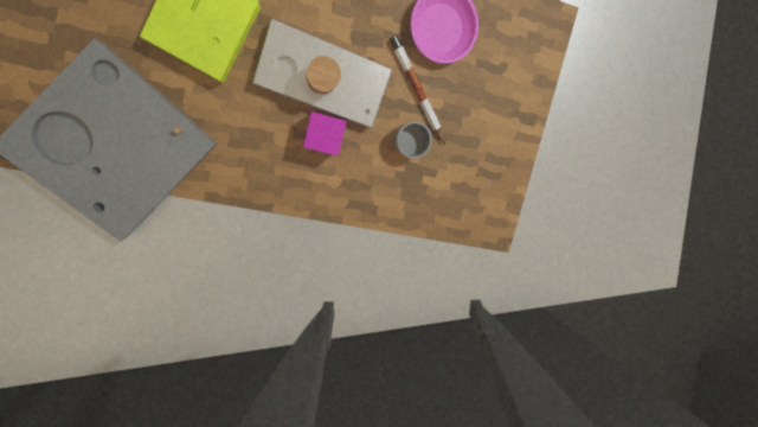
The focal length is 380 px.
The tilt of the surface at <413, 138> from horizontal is 0°.
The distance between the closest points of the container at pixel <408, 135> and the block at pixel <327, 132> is 0.060 m.
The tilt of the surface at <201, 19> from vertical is 90°.
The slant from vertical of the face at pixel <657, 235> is 90°.
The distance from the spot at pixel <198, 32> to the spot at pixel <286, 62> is 0.084 m.
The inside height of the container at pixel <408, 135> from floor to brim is 0.020 m.
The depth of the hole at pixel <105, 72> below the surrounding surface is 0.007 m.
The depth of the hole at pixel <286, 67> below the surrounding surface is 0.007 m.
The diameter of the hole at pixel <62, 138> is 0.050 m.
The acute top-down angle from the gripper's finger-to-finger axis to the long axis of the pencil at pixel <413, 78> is 62°.
